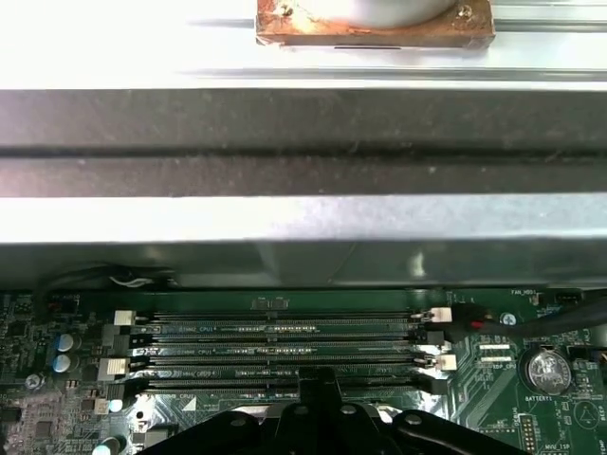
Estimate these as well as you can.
Distance of pixel 265,279 from camera < 70mm? no
I need the actual distance from pixel 299,19 to pixel 180,70, not the on-screen one. 84mm
Which is closer to where the photo was taken from, pixel 299,19 or pixel 272,399? pixel 272,399
Which lies at the greater depth: pixel 10,346 or pixel 98,26? pixel 98,26
Which sits closer to the camera, pixel 180,70 or pixel 323,185, in this frame? pixel 323,185
